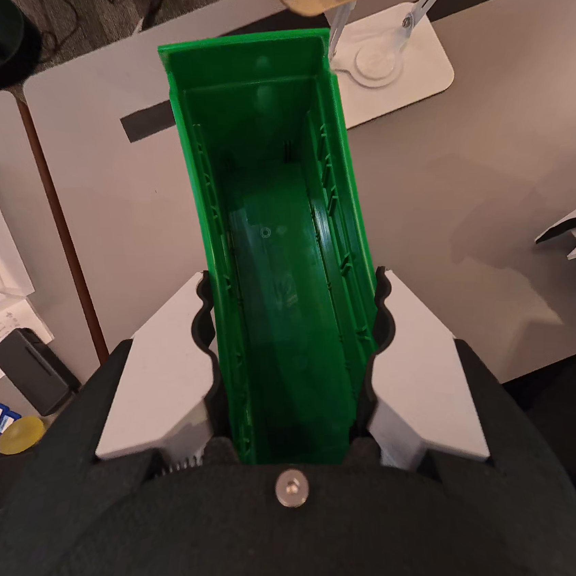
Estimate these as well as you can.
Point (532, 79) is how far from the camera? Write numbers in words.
four hundred forty-five millimetres

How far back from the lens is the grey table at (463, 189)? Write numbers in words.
four hundred twenty-nine millimetres

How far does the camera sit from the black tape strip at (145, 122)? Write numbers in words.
four hundred seventy-five millimetres

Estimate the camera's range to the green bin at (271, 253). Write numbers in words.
two hundred forty-seven millimetres

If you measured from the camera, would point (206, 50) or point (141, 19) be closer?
point (206, 50)

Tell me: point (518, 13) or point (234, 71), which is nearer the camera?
point (234, 71)

